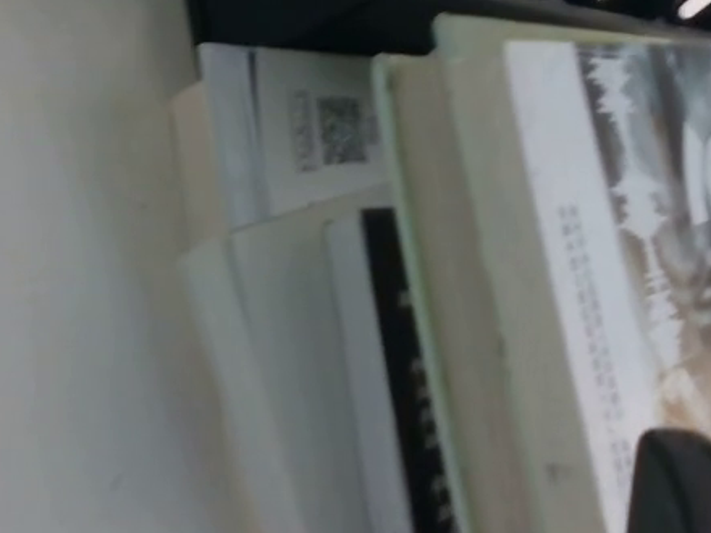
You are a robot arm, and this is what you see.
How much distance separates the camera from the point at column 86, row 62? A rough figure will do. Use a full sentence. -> The depth of the point at column 86, row 62 is 31 centimetres.
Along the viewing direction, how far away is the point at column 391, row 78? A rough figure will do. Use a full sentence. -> The range from the camera to the point at column 391, row 78 is 22 centimetres.
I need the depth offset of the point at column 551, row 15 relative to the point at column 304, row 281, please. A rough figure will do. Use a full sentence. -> In this image, the point at column 551, row 15 is behind the point at column 304, row 281 by roughly 6 centimetres.
